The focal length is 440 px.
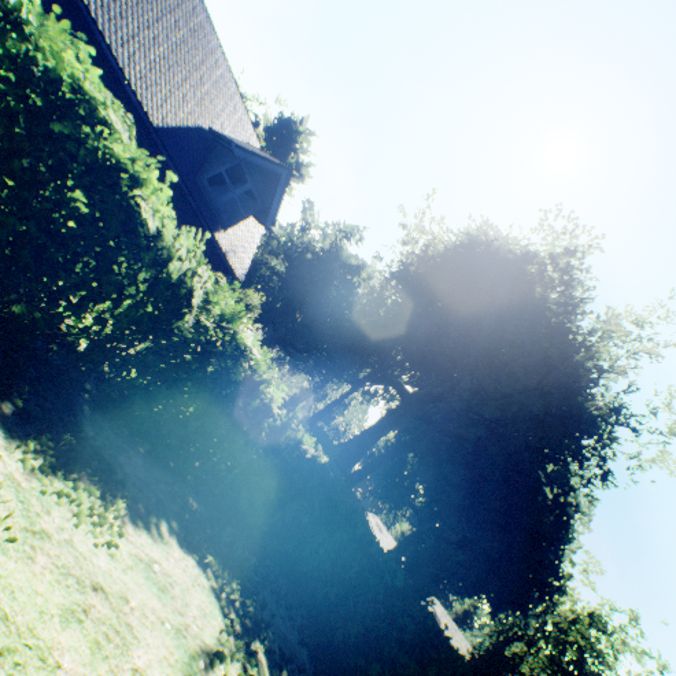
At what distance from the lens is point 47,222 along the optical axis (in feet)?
15.4

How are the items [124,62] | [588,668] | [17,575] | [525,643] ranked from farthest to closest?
[525,643], [588,668], [124,62], [17,575]

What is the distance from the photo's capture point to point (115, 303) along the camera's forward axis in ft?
19.0

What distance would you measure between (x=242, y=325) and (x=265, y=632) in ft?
15.6

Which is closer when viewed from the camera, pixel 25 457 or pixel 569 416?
pixel 25 457

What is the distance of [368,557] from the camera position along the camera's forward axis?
10.8 meters

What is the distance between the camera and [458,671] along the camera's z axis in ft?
30.3

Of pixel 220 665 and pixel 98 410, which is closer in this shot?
pixel 220 665

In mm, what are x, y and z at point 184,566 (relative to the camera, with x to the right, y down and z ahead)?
(-1917, 2863, 5381)

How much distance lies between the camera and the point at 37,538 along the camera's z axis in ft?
10.7

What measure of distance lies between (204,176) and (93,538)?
13371mm

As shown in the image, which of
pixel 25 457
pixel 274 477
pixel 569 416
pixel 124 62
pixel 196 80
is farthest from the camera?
pixel 569 416

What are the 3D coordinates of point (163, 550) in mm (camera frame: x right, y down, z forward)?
(-2070, 2531, 5129)

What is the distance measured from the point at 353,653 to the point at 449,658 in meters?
2.13

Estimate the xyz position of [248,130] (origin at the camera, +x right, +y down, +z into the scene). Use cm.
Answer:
(-384, -889, 1917)

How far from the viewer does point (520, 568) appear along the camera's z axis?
138 feet

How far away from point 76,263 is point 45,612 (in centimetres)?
368

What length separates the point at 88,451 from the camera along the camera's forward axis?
15.6 feet

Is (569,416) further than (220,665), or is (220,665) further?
(569,416)

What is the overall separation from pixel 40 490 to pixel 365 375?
40.7 meters

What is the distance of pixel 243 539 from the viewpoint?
29.3 feet

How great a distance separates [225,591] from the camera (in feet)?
19.4

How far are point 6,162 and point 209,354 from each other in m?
3.36
